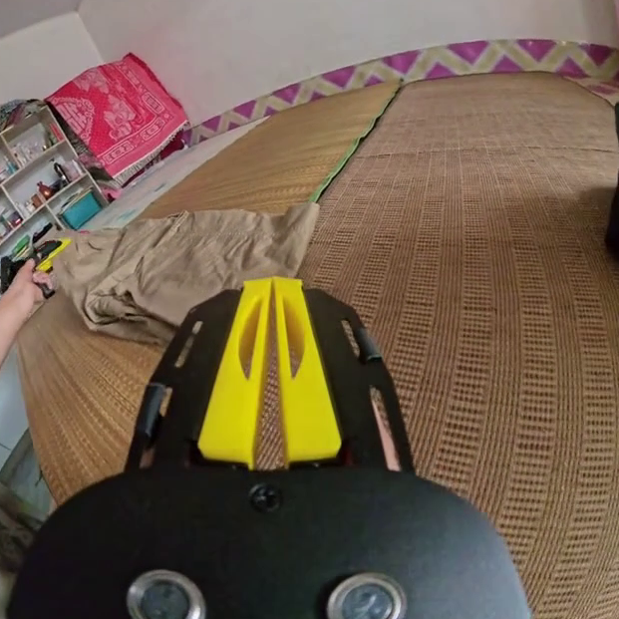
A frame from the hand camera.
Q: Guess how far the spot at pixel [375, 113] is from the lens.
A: The spot at pixel [375, 113] is at a depth of 116cm.
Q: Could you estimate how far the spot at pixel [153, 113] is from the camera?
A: The spot at pixel [153, 113] appears at a camera distance of 226cm.
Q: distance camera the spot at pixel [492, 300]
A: The spot at pixel [492, 300] lies at roughly 37cm from the camera.
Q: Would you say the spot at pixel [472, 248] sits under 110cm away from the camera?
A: yes
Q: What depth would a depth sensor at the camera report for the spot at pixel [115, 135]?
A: Measured from the camera, the spot at pixel [115, 135] is 206cm away.
